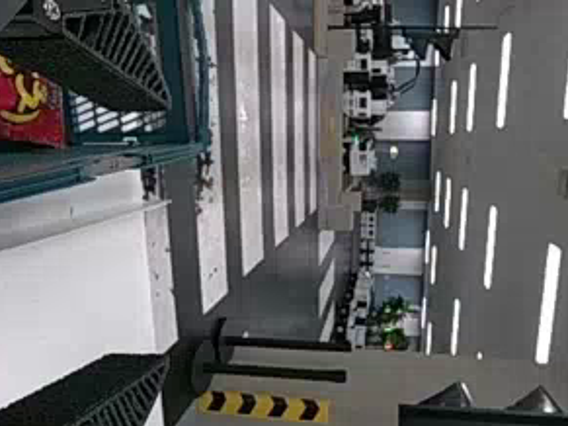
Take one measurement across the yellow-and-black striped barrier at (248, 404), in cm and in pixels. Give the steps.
Real size ~ 77.0 cm
Opposite edges: (199, 400), (328, 412)
Size in the image = sqrt((328 - 199)**2 + (412 - 400)**2) = 130 px
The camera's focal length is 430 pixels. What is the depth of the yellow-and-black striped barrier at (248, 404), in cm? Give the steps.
Depth = focal length * real size / size in the image = 430 * 77.0 / 130 = 254.7 cm
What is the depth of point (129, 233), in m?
0.575
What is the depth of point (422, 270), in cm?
1248.2
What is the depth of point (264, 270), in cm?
385.2
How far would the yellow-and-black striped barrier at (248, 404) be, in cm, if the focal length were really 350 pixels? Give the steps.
Depth = focal length * real size / size in the image = 350 * 77.0 / 130 = 207.3 cm
